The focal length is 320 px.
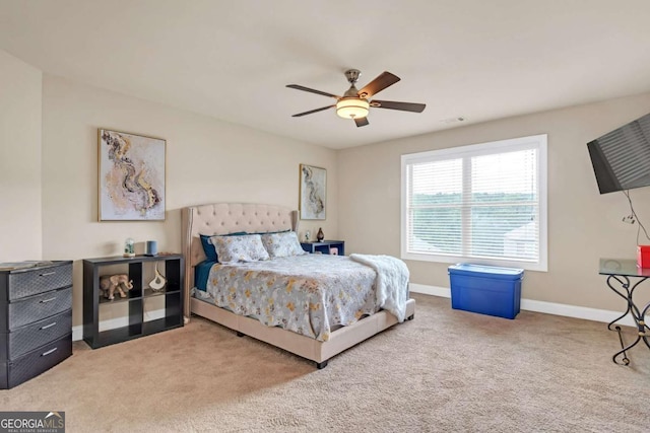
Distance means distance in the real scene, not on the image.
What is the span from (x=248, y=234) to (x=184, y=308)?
1198mm

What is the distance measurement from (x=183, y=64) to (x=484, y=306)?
14.4 ft

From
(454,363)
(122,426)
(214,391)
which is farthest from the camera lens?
(454,363)

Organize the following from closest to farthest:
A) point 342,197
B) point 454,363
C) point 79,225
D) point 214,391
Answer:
point 214,391, point 454,363, point 79,225, point 342,197

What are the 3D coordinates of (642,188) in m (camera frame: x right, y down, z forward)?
(3.54, -0.32, 3.60)

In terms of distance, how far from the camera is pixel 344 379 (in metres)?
2.50

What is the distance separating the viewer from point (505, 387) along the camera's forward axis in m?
2.39

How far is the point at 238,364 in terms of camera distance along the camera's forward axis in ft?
8.99

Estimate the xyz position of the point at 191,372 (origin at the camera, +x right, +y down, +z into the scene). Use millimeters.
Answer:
(-1073, 1257, 2596)

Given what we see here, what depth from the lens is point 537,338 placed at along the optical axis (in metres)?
3.35

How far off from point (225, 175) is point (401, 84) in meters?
2.65

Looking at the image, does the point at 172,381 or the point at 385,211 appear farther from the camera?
the point at 385,211

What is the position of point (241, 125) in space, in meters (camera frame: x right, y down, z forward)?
(-1.24, -1.35, 4.77)

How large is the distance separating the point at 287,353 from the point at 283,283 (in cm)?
65

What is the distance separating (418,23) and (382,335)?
9.36 feet

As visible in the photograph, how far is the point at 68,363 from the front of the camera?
2.73m

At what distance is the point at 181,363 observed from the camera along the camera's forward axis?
9.05ft

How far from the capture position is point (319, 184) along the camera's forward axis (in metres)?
6.05

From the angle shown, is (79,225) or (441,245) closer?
(79,225)

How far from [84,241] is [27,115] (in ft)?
4.14

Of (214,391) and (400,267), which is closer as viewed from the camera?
(214,391)

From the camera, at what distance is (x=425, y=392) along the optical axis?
2312 mm

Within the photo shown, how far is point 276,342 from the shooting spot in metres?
2.95
